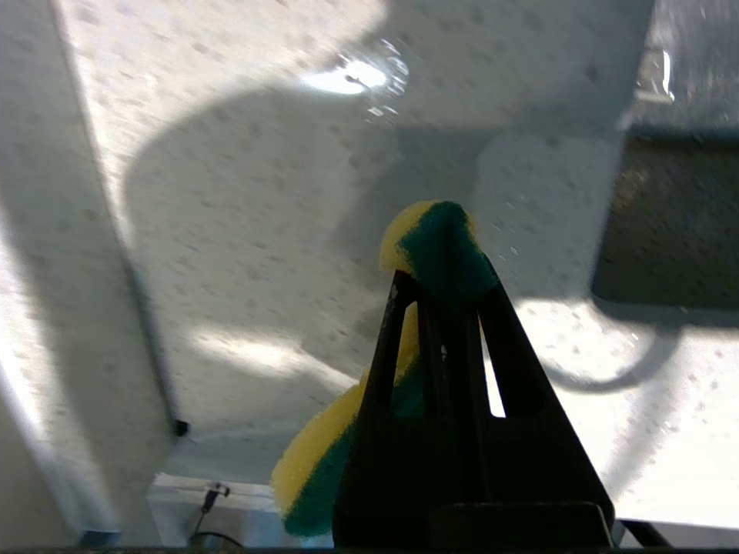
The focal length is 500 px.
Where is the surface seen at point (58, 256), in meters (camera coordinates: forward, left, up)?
(0.150, 0.091, 0.006)

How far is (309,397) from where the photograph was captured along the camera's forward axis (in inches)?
7.73

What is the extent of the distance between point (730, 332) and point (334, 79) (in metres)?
0.149

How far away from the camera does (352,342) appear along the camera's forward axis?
18.0cm

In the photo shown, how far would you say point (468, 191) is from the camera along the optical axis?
14.8cm

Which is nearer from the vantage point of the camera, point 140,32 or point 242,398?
point 140,32

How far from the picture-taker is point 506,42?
0.421 ft

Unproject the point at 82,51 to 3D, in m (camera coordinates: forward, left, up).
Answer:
(0.149, 0.082, 0.065)

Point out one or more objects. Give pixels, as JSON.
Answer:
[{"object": "squashed yellow-green sponge", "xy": [437, 245]}]

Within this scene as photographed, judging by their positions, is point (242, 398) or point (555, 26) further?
point (242, 398)

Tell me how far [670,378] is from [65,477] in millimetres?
210

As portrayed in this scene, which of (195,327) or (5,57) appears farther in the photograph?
(195,327)

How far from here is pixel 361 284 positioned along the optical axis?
168 mm

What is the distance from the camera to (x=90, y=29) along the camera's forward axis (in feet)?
0.478

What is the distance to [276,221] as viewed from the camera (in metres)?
0.163

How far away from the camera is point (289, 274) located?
0.563 ft

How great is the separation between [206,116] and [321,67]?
0.038 m

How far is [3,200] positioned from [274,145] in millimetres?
71
